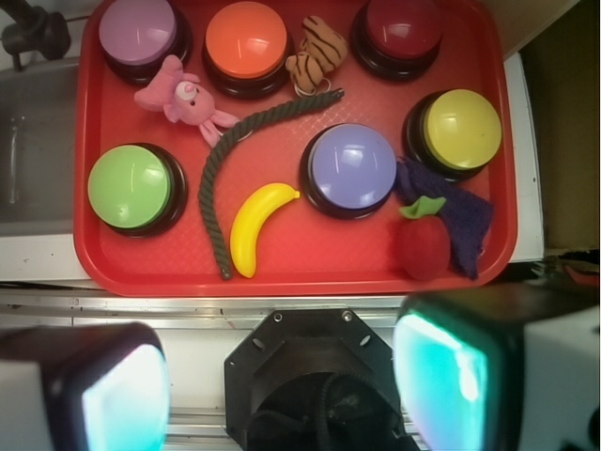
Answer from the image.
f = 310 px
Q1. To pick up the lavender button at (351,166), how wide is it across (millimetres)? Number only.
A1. 75

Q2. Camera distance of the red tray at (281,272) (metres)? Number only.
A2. 0.289

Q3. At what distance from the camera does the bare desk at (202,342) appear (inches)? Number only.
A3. 11.2

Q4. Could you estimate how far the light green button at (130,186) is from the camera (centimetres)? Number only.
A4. 25.2

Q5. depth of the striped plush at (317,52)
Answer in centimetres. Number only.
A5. 26.4

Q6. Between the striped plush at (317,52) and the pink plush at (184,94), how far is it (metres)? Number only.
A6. 0.121

